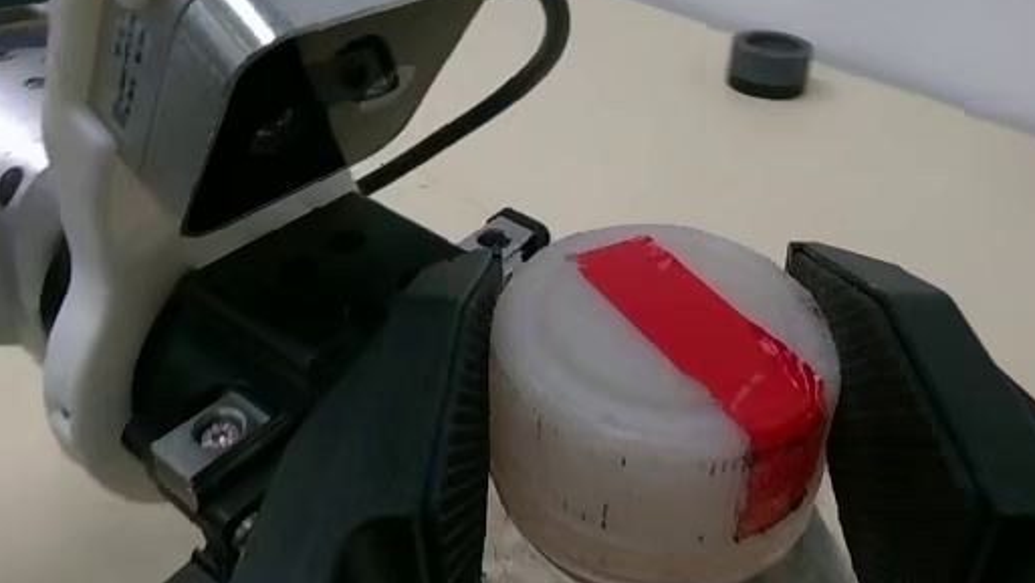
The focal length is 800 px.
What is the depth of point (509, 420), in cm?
8.4
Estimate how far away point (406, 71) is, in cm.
12.8
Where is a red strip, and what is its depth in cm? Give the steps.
Pixel: (688, 360)
Edge pixels: (649, 237), (797, 493)
Apparent size = sqrt((797 - 649)^2 + (493 - 237)^2) = 296 px
Real size ≈ 3.1 cm
Depth = focal length * real size / apparent size = 800 * 3.1 / 296 = 8.4 cm
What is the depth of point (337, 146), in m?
0.134
